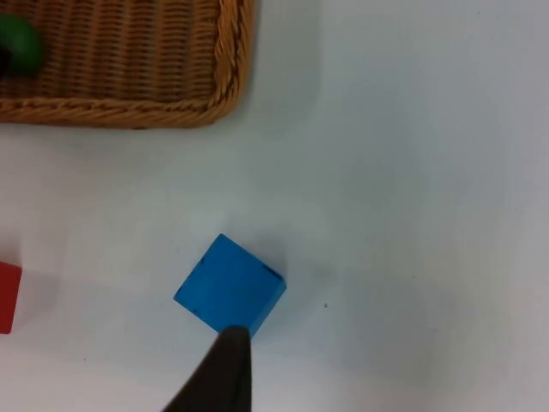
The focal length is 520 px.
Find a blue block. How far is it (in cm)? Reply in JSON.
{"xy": [232, 289], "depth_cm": 32.4}
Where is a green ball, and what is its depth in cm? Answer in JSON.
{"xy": [20, 38], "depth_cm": 38.6}
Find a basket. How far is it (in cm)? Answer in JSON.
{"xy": [132, 63], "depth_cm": 40.1}
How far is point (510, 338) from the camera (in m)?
0.345
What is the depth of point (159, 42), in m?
0.405
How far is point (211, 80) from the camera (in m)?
0.391
